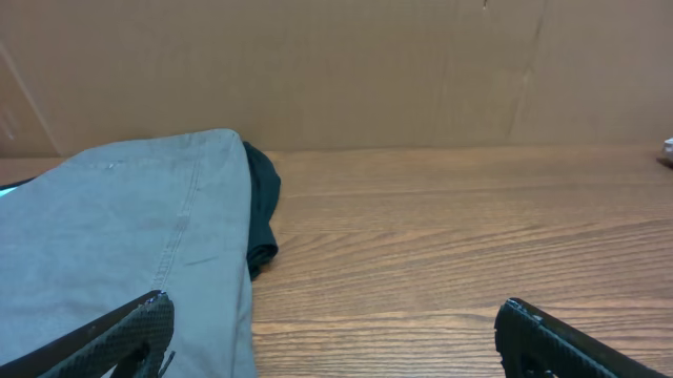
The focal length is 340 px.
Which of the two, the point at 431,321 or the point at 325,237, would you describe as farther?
the point at 325,237

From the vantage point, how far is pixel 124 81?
53.8 cm

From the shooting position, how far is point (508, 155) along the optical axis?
1.989ft

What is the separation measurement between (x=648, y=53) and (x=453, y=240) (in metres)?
0.52

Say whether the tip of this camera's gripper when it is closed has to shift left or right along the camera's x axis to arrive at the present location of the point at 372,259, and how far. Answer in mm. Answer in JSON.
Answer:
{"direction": "right", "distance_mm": 38}

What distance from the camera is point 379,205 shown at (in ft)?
1.52

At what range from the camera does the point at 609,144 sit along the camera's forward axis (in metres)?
0.65

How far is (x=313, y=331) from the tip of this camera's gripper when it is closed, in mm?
213

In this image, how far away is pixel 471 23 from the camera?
1.729 ft

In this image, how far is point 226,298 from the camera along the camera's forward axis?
27.9 cm

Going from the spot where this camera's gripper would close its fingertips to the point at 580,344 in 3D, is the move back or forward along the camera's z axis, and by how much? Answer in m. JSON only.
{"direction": "back", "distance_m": 0.029}

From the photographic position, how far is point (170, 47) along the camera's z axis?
515 millimetres

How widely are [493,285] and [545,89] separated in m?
0.43

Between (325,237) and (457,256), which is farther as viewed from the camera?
(325,237)

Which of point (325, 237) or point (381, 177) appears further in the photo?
point (381, 177)

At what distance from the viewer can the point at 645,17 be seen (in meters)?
0.55

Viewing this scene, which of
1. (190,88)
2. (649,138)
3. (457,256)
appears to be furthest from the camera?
(649,138)

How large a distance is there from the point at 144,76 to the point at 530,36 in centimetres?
61.9

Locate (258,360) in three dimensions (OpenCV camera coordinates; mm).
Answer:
(-62, 133, 265)

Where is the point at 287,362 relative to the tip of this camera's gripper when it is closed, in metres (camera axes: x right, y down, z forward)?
(-0.038, 0.101, 0.169)

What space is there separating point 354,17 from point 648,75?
533mm

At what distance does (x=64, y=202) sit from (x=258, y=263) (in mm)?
245

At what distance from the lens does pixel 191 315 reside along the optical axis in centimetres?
26.4

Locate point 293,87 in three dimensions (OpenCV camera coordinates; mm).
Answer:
(-73, -168, 561)

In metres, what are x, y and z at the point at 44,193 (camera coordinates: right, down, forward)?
(-0.350, 0.005, 0.403)

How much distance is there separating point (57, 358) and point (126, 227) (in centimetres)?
34.3

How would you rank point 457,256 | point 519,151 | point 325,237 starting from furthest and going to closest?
point 519,151 > point 325,237 > point 457,256
